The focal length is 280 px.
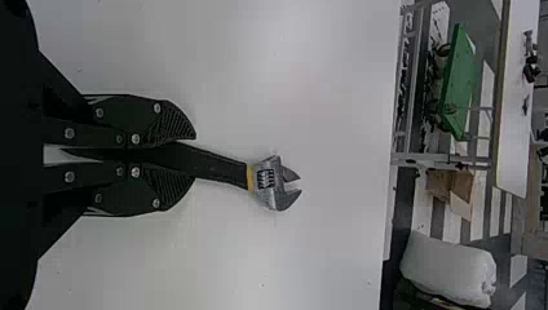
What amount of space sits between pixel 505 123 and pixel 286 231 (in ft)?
3.739

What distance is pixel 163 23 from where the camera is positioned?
18.7cm

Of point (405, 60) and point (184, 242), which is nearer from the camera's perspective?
point (184, 242)

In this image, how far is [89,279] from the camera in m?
0.165

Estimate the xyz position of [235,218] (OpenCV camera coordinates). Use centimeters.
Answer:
(-3.4, 5.3, 22.7)

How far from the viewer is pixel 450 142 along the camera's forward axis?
8.241ft

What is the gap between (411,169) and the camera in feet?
6.768

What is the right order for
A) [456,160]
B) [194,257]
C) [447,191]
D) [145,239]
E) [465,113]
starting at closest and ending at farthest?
[145,239]
[194,257]
[456,160]
[465,113]
[447,191]

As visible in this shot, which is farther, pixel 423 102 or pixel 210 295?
pixel 423 102

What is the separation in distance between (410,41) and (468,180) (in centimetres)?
128.3

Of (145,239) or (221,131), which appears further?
(221,131)

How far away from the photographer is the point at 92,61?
163 millimetres

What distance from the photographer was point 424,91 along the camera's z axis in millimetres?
2146

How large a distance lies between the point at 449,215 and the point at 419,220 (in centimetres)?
61.1

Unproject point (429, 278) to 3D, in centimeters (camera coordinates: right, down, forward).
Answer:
(104.6, 86.3, 192.5)

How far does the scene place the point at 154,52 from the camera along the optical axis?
0.184 m

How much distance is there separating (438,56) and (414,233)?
1437 mm

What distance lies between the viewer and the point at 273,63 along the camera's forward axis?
0.246 metres

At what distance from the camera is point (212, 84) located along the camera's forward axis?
211 mm

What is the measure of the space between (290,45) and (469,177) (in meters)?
2.674

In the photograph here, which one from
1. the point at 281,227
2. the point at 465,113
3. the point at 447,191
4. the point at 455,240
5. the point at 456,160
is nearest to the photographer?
the point at 281,227

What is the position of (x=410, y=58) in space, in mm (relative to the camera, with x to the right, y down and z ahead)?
(934, -674, 1976)

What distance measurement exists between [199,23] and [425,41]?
235.1 cm
